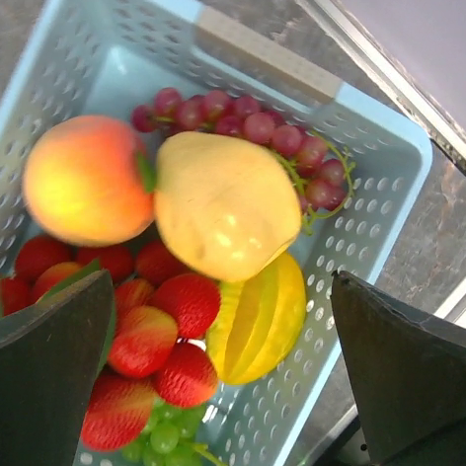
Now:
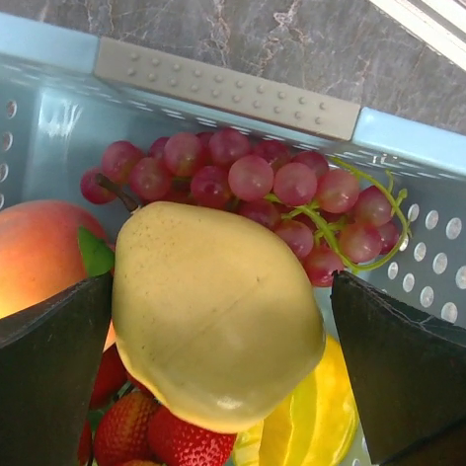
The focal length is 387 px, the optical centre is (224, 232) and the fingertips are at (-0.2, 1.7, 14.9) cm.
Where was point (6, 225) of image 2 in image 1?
[83, 124]
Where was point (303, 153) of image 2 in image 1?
[293, 125]
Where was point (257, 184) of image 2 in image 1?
[263, 131]
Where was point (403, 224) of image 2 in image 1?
[349, 187]
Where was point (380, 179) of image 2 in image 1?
[340, 150]
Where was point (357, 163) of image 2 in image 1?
[327, 136]
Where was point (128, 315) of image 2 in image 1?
[172, 183]
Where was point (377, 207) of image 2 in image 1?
[334, 172]
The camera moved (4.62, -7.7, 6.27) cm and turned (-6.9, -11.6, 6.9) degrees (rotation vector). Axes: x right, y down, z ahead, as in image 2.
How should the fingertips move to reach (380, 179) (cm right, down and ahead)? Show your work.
In image 1: (340, 150)
Lens distortion: small
Corrected for the turn = (340, 150) rotated by (6.9, 11.6, -6.9) degrees = (423, 70)
Parallax in y = 70 - 179 = -109 px
Pixels from centre = 70 - 232 = -162 px
Depth = (focal length * move down - pixels from centre * move ahead) / parallax = (387 * (-7.7) - (-162) * 6.27) / (-109) = (-2979.9 - (-1015.74)) / (-109) = -1964.16 / (-109) = 18.0 cm
Right of the camera = (x - centre x) * depth / focal length = (380 - 224) * 18.0 / 387 = 7.3 cm
Down from the camera = (y - centre y) * depth / focal length = (179 - 232) * 18.0 / 387 = -2.5 cm
From the fingertips = (right, down, depth) - fingertips = (7.3, -2.5, 18.0) - (-0.2, 1.7, 14.9) = (7.5, -4.2, 3.1) cm
Would closing now pinch that exact spot? no
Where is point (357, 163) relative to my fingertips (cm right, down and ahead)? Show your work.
In image 1: (327, 136)
Lens distortion: small
Corrected for the turn = (327, 136) rotated by (6.9, 11.6, -6.9) degrees = (406, 56)
Parallax in y = 56 - 163 = -107 px
Pixels from centre = 56 - 232 = -176 px
Depth = (focal length * move down - pixels from centre * move ahead) / parallax = (387 * (-7.7) - (-176) * 6.27) / (-107) = (-2979.9 - (-1103.52)) / (-107) = -1876.38 / (-107) = 17.5 cm
Right of the camera = (x - centre x) * depth / focal length = (357 - 224) * 17.5 / 387 = 6.0 cm
Down from the camera = (y - centre y) * depth / focal length = (163 - 232) * 17.5 / 387 = -3.1 cm
From the fingertips = (right, down, depth) - fingertips = (6.0, -3.1, 17.5) - (-0.2, 1.7, 14.9) = (6.2, -4.8, 2.6) cm
Would closing now pinch that exact spot? no
